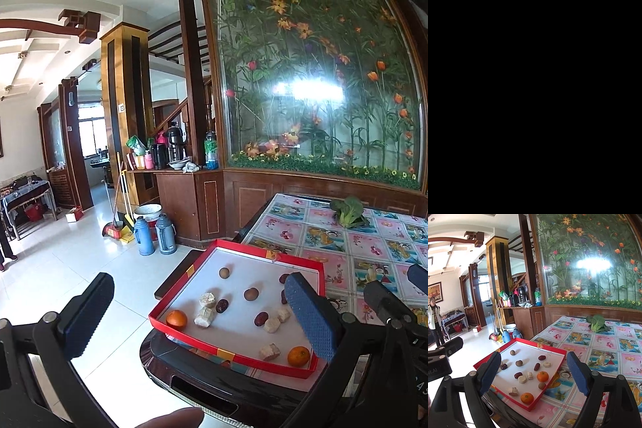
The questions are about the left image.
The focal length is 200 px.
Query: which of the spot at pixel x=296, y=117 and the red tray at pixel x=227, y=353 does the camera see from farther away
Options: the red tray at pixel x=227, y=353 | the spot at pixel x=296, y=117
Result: the spot at pixel x=296, y=117
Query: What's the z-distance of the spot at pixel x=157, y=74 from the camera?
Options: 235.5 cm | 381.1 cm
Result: 381.1 cm
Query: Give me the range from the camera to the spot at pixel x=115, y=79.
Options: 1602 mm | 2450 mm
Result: 1602 mm
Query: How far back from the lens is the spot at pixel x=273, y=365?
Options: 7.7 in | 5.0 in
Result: 7.7 in
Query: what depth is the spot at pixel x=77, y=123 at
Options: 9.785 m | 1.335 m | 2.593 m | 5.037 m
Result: 2.593 m
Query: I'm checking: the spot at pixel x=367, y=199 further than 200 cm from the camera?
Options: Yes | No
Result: No
